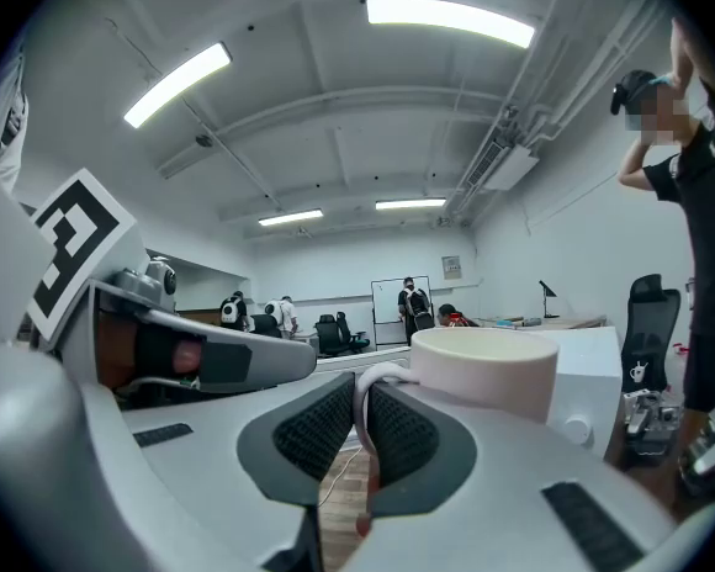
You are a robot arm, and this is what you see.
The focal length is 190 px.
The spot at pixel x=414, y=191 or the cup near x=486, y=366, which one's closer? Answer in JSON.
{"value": "cup near x=486, y=366"}
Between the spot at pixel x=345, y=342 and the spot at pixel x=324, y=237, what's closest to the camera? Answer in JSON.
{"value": "spot at pixel x=345, y=342"}
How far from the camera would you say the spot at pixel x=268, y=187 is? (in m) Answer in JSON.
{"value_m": 3.07}
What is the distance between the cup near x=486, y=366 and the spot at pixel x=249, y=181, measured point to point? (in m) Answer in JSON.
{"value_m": 4.00}
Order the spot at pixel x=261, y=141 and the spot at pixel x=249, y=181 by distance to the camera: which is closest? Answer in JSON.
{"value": "spot at pixel x=261, y=141"}
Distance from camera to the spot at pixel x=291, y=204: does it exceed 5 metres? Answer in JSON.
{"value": false}
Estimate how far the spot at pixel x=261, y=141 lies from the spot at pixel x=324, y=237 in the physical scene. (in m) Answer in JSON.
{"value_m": 2.64}
